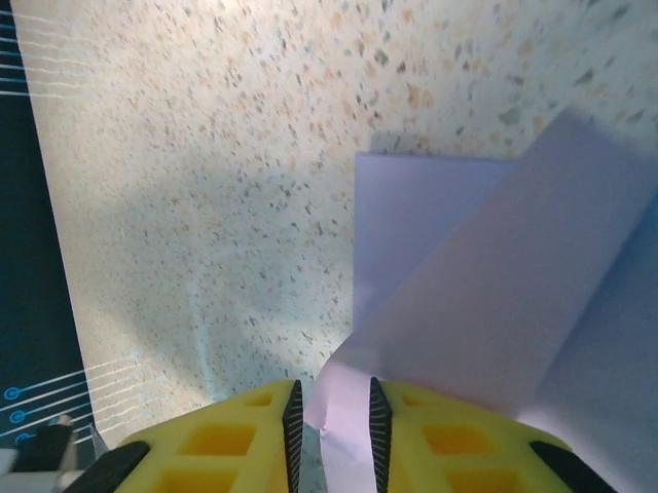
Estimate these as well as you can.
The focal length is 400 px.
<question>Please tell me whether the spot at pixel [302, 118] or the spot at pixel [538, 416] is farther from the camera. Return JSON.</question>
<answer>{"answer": "spot at pixel [302, 118]"}</answer>
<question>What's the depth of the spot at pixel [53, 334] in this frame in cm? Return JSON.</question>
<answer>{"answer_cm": 61.3}</answer>
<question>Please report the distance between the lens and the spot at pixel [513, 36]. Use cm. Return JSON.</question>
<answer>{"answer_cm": 8.2}</answer>
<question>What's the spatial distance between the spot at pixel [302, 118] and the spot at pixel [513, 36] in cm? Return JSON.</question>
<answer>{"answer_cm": 7.1}</answer>
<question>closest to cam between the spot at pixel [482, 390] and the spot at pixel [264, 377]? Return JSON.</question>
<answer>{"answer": "spot at pixel [482, 390]"}</answer>
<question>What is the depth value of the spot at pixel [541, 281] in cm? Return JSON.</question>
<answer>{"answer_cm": 8.2}</answer>
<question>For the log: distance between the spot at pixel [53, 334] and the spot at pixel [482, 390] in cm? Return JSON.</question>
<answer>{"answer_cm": 70.0}</answer>
